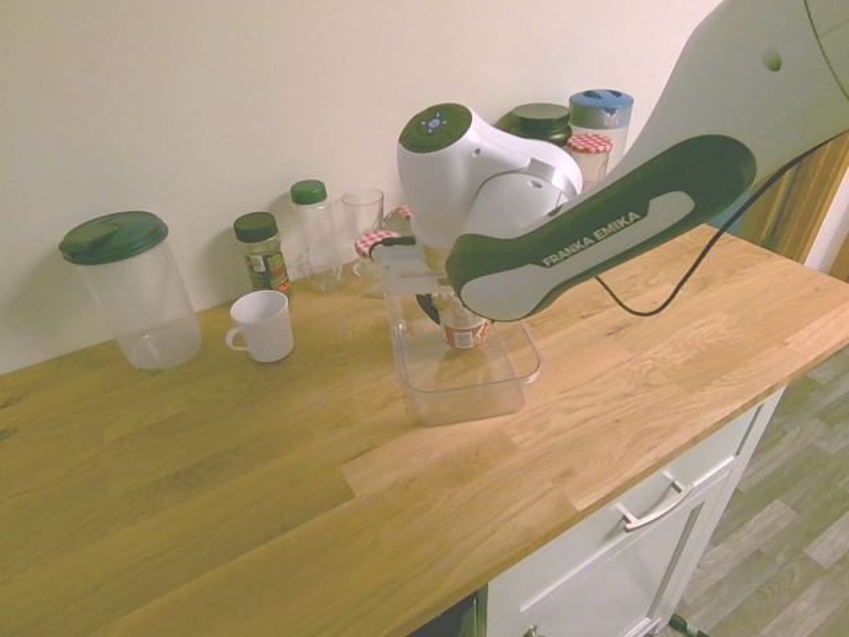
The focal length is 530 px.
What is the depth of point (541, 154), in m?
0.481
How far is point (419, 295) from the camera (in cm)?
70.5
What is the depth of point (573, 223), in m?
0.378
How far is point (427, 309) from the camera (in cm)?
73.6
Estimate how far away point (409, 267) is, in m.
0.641
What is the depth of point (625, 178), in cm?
34.8
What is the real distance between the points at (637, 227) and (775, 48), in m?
0.122
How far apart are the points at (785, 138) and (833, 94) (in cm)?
3.0
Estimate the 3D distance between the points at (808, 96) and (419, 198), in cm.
30.8
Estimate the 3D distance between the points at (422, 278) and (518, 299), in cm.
23.0
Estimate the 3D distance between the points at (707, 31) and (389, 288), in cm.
44.2
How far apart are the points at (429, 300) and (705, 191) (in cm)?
42.6
